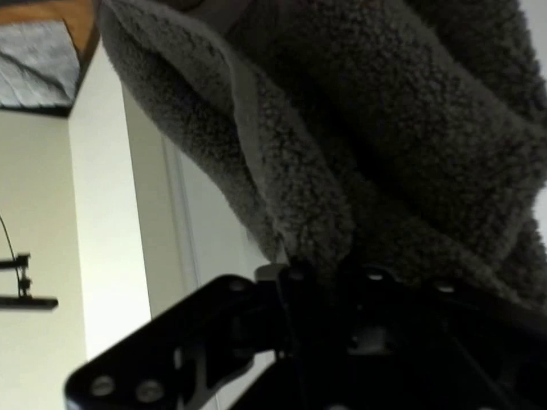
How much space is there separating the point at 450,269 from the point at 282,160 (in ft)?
0.217

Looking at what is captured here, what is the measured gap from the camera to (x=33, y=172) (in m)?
1.830

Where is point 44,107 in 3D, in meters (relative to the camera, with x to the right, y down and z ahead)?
(-1.083, -0.461, 1.903)

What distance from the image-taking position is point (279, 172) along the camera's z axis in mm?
142

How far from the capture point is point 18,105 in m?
1.810

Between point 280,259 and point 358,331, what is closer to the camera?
point 358,331

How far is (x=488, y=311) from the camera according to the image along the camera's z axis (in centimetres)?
11.4

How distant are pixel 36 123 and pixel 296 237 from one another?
2.135 m

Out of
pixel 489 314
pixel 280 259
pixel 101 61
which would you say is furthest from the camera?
pixel 101 61

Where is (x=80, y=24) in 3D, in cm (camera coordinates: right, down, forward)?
(-76.7, -71.9, 161.2)

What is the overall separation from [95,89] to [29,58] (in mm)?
323

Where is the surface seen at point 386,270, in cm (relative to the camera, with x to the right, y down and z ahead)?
(3.6, 2.1, 13.9)

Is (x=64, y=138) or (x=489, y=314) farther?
(x=64, y=138)

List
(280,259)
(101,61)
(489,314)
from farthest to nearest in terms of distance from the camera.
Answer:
(101,61) > (280,259) > (489,314)

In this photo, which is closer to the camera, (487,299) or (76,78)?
(487,299)

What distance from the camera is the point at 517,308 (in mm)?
117

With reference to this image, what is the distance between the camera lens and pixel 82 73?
1785 millimetres

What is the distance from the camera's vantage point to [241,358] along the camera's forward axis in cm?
12.2

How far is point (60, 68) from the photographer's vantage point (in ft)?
5.695

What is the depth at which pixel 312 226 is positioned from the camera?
139 millimetres

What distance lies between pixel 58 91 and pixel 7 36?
0.321 meters

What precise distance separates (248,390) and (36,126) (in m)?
2.173

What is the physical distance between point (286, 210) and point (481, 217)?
0.067 m
